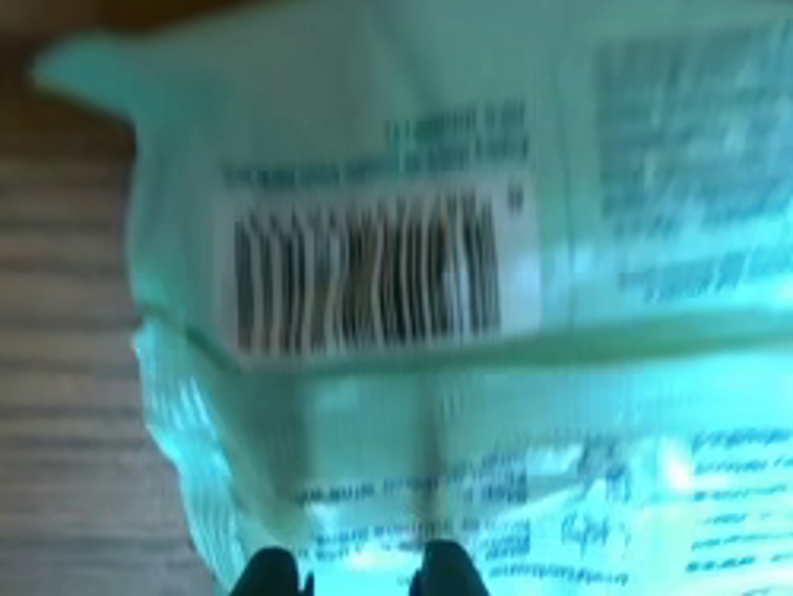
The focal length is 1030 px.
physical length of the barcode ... 2.4 cm.
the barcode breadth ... 1.4 cm.
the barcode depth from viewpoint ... 8.9 cm.
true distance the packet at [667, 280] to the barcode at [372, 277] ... 2.5 cm.
